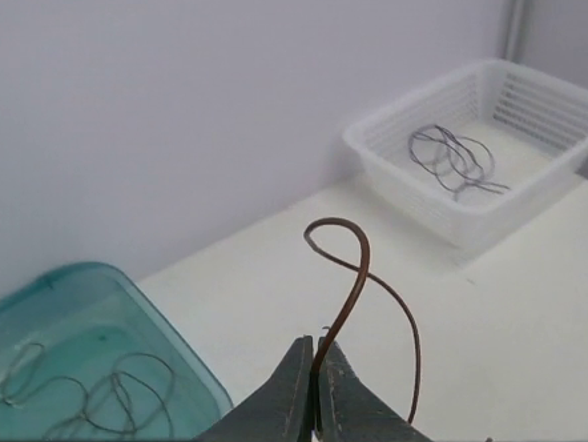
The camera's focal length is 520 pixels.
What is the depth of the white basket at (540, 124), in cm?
82.2
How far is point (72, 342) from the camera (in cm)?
67.0
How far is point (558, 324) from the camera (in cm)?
63.0
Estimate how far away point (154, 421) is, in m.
0.585
